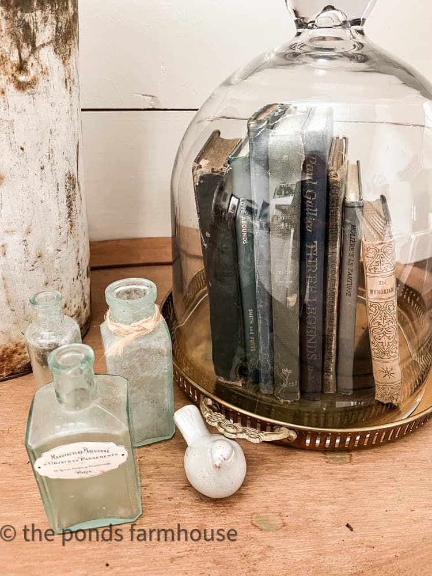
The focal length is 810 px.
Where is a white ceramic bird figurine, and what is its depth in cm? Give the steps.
Location: (209, 456)
Edge pixels: (181, 408), (231, 493)
Apparent span = sqrt((231 - 181)^2 + (493 - 408)^2) = 99 px
Actual span: about 6.2 cm
Distance from the camera = focal length * actual span / apparent span = 810 * 6.2 / 99 = 50.7 cm
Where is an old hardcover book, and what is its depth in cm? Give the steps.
Location: (287, 249)
Edge pixels: (287, 110), (287, 401)
Apparent span = 401 - 110 = 291 px
Actual span: about 18.9 cm
Distance from the camera = focal length * actual span / apparent span = 810 * 18.9 / 291 = 52.6 cm
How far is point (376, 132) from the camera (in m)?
0.554
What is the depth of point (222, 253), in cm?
54.7
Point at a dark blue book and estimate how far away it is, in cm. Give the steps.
Location: (314, 249)
Edge pixels: (309, 398), (318, 108)
Apparent span = sqrt((318 - 309)^2 + (398 - 108)^2) = 290 px
Actual span: about 19.0 cm
Distance from the camera = focal length * actual span / apparent span = 810 * 19.0 / 290 = 53.1 cm
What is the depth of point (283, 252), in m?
0.527
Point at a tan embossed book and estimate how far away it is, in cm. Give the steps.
Location: (382, 301)
Edge pixels: (375, 201), (389, 403)
Apparent span = sqrt((389 - 375)^2 + (403 - 201)^2) = 202 px
Actual span: about 13.6 cm
Distance from the camera = focal length * actual span / apparent span = 810 * 13.6 / 202 = 54.5 cm
